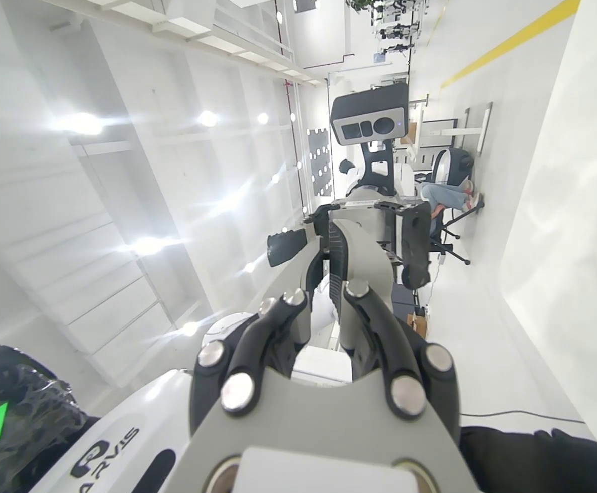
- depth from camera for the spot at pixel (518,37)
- Around 1.42 m
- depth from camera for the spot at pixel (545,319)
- Around 0.30 m
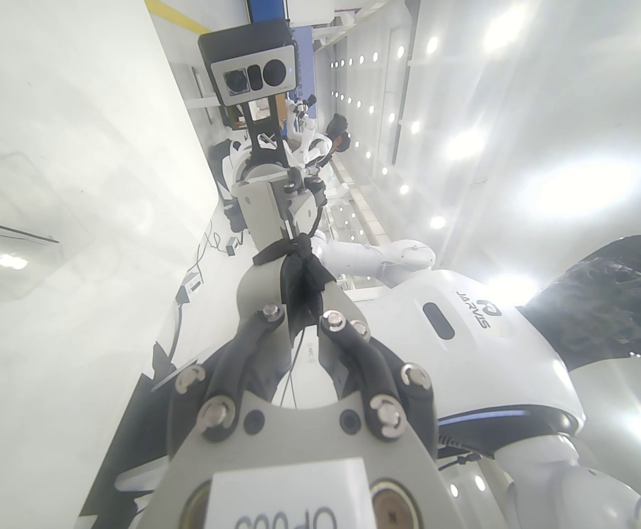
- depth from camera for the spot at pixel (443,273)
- Around 0.45 m
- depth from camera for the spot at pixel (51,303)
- Around 0.23 m
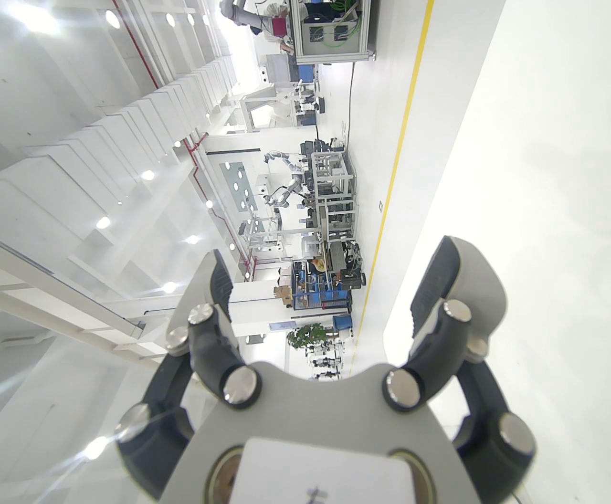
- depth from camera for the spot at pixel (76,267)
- Around 3.79 m
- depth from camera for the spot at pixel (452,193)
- Around 0.35 m
